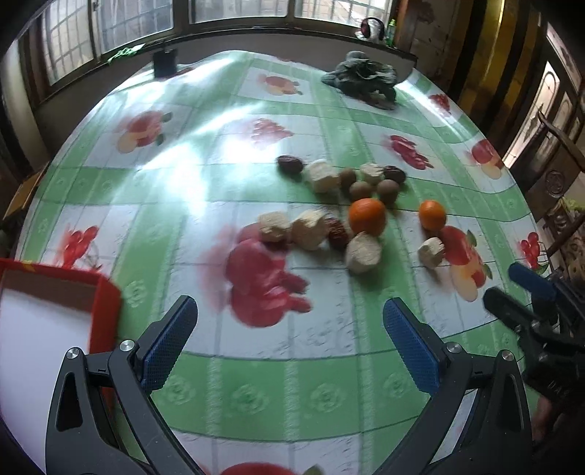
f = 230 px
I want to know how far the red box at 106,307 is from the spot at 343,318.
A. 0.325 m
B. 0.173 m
B
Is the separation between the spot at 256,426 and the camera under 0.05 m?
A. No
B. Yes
A
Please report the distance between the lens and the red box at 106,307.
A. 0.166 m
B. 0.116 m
B
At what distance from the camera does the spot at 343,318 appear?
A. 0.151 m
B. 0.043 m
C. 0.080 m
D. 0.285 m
A
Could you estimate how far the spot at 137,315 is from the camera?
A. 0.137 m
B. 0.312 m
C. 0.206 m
A
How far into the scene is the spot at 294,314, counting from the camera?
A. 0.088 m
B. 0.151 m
B
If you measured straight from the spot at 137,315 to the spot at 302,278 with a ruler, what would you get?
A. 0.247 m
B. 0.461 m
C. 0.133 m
C
